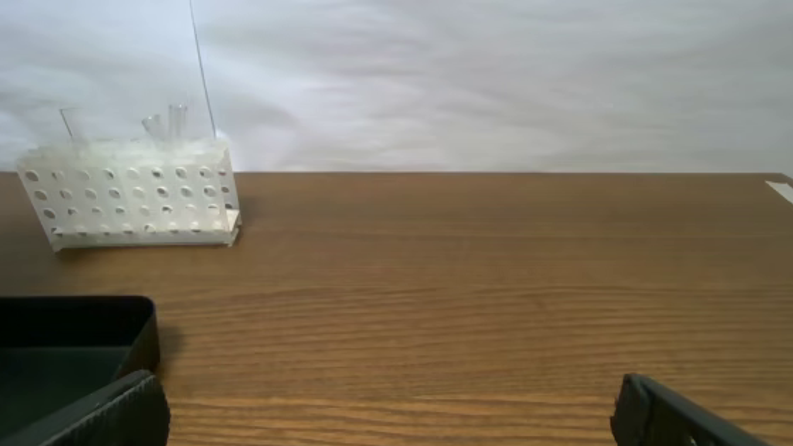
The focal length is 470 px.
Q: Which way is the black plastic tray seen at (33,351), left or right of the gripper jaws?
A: Left
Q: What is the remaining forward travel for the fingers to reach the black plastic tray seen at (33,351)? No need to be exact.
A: 19 centimetres
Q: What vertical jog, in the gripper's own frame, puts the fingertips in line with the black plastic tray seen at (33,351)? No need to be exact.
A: 15 centimetres down
